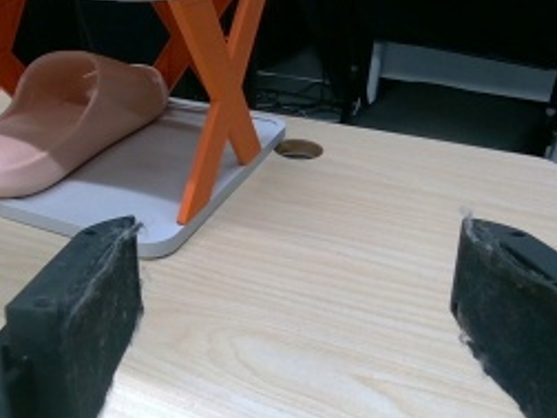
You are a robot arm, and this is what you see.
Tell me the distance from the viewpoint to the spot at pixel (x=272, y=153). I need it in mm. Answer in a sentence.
The scene depth at the spot at pixel (x=272, y=153) is 474 mm.
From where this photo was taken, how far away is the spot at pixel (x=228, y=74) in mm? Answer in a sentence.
From the viewpoint of this photo, the spot at pixel (x=228, y=74) is 342 mm away.
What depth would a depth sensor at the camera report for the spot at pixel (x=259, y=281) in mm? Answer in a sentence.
Seen from the camera, the spot at pixel (x=259, y=281) lies at a depth of 308 mm.
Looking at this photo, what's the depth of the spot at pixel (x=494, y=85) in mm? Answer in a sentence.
The picture puts the spot at pixel (x=494, y=85) at a depth of 1851 mm.
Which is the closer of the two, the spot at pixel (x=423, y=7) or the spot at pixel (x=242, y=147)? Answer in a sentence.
Between the spot at pixel (x=423, y=7) and the spot at pixel (x=242, y=147), the one more in the foreground is the spot at pixel (x=242, y=147).
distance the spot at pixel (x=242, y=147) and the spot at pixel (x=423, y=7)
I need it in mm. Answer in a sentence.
The real-world distance between the spot at pixel (x=242, y=147) and the spot at pixel (x=423, y=7) is approximately 819 mm.
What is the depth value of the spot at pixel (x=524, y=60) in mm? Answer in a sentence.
The spot at pixel (x=524, y=60) appears at a camera distance of 998 mm.
